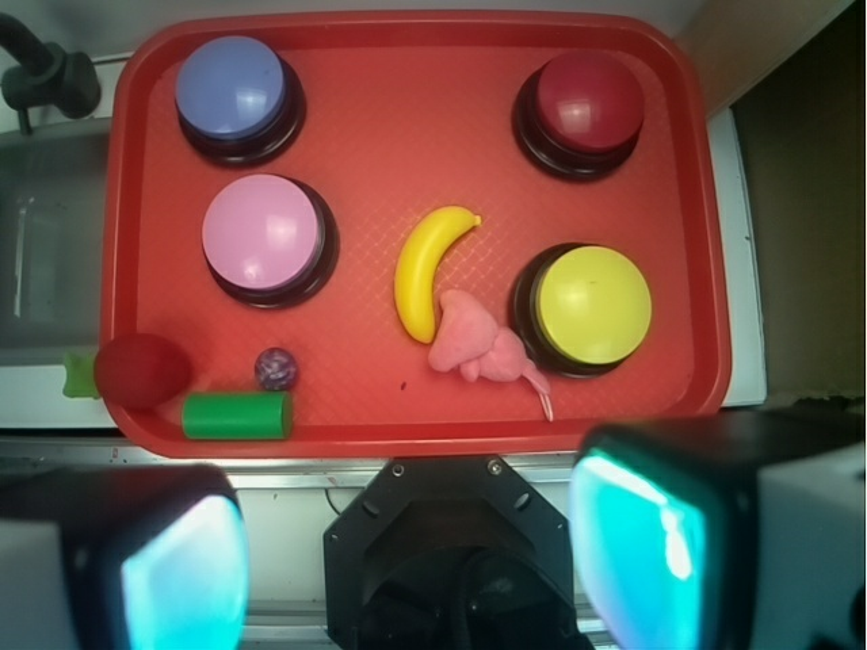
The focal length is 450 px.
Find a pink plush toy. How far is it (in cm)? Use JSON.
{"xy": [470, 344], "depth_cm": 25.7}
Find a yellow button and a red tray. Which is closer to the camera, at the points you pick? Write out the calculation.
Yellow button: pixel (594, 310), depth ≈ 25.7 cm
Red tray: pixel (411, 91), depth ≈ 30.6 cm
Compare the depths: 25.7 < 30.6
Answer: yellow button
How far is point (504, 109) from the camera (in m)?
0.308
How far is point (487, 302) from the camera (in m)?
0.295
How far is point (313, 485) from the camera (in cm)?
28.5
